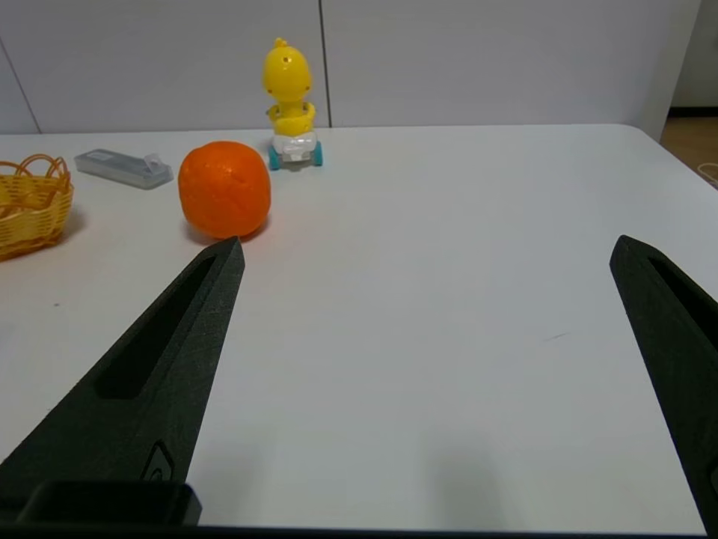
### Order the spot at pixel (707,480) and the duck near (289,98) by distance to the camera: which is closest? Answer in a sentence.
Comparing the spot at pixel (707,480) and the duck near (289,98), the smaller distance from the camera belongs to the spot at pixel (707,480).

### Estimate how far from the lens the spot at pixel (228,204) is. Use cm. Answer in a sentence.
The distance between the lens and the spot at pixel (228,204) is 38.0 centimetres.

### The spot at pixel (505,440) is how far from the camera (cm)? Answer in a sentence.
The spot at pixel (505,440) appears at a camera distance of 23.5 centimetres.

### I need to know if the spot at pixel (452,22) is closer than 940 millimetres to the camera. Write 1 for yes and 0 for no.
1

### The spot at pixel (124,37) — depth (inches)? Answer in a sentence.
Relative to the camera, the spot at pixel (124,37) sits at a depth of 24.2 inches.

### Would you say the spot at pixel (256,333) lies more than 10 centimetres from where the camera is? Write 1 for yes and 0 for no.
1

